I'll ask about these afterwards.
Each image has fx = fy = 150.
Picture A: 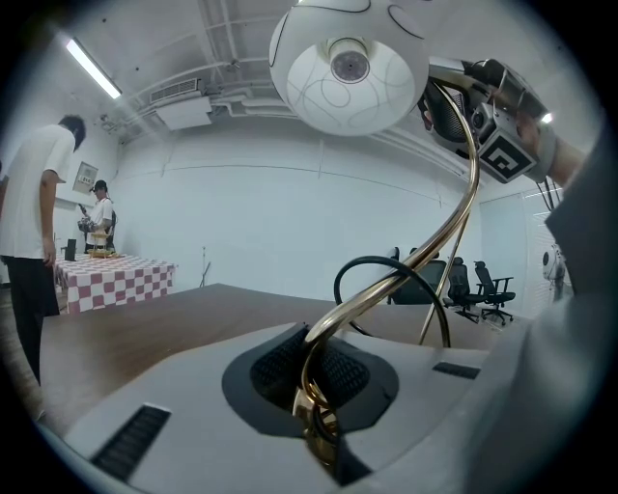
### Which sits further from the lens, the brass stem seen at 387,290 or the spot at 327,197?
spot at 327,197

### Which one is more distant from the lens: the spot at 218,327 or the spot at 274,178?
spot at 274,178

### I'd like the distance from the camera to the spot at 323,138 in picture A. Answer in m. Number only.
1.89

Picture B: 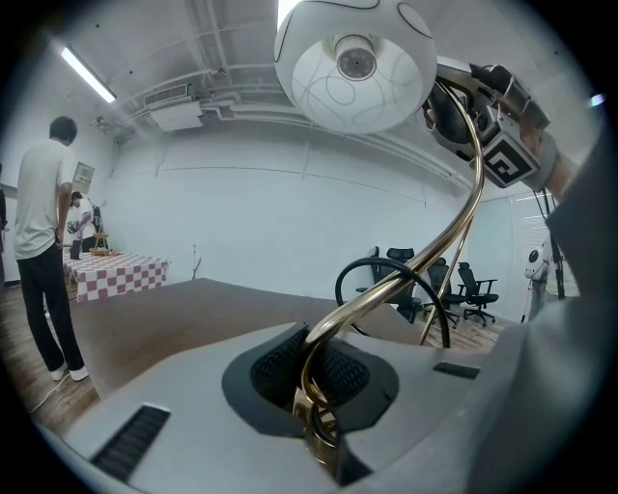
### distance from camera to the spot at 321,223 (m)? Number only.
1.99

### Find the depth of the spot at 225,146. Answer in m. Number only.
1.80

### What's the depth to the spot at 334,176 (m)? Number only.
2.02

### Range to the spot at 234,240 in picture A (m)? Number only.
1.73

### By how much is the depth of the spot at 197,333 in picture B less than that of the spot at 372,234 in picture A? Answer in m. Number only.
1.59

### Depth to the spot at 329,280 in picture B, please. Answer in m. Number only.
2.01

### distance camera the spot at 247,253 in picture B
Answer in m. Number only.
1.87

